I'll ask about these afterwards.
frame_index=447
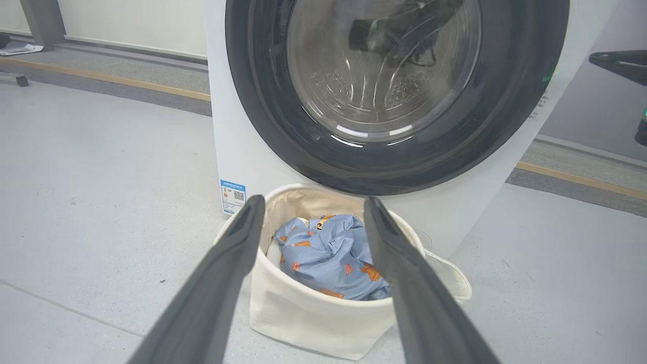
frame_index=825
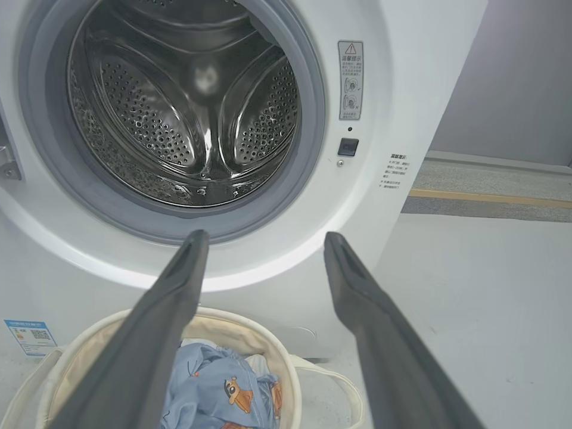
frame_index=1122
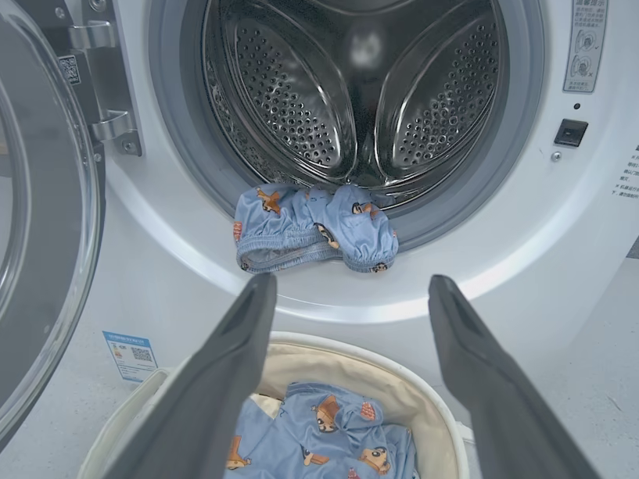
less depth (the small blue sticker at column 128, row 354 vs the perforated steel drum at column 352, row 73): The small blue sticker
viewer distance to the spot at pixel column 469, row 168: 35 centimetres
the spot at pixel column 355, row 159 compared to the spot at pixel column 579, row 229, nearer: The spot at pixel column 579, row 229
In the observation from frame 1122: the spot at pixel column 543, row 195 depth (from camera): 34 centimetres
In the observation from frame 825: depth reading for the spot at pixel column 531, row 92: 139 centimetres
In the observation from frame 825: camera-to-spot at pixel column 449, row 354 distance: 70 centimetres
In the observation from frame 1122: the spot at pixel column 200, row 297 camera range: 46 centimetres
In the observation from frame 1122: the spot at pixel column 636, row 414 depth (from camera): 60 centimetres
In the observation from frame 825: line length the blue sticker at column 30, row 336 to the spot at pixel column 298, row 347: 46 centimetres
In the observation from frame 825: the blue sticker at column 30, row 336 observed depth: 46 centimetres
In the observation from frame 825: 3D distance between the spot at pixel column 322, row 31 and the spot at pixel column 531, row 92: 164 centimetres
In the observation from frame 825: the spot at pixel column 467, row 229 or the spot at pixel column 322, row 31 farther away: The spot at pixel column 467, row 229
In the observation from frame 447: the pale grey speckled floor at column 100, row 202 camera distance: 65 centimetres
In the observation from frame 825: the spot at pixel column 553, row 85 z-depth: 138 centimetres
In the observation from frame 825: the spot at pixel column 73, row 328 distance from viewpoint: 45 centimetres
